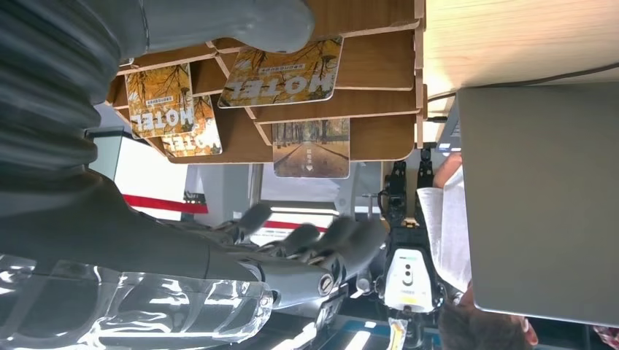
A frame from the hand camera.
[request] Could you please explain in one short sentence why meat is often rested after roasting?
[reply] Resting lets the juices settle, so the meat stays moist when it is carved.
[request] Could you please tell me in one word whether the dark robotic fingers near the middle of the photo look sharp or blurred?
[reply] Blurred
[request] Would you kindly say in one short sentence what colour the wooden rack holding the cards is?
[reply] The wooden rack is brown.
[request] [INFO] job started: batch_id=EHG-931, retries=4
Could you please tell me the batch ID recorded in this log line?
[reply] The batch ID is EHG-931.
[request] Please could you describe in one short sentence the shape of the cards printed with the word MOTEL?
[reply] The cards are rectangular.
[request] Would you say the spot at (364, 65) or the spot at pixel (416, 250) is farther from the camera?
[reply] The spot at pixel (416, 250).
